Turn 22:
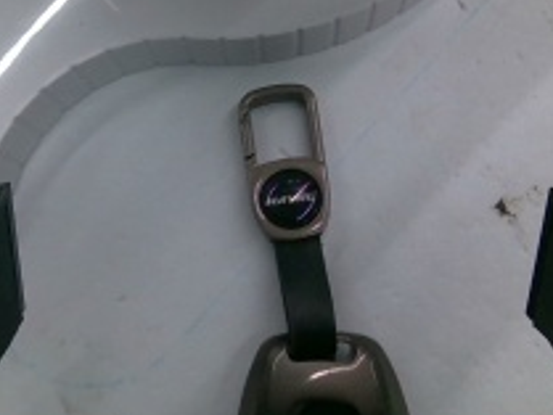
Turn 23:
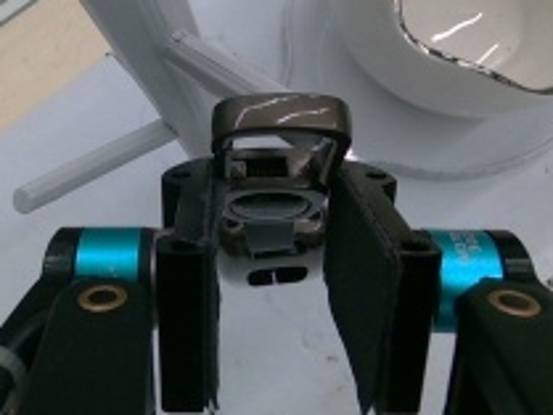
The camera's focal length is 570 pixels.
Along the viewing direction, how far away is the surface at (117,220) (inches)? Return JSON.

{"estimate_in": 12.1}

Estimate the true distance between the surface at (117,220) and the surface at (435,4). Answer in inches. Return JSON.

{"estimate_in": 8.1}

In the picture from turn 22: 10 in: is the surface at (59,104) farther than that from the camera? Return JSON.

{"estimate": false}

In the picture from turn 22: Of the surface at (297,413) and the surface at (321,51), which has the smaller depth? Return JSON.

{"estimate": "surface at (297,413)"}

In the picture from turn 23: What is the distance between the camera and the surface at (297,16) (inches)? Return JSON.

{"estimate_in": 12.4}

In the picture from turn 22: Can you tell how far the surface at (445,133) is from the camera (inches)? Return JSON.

{"estimate_in": 6.2}

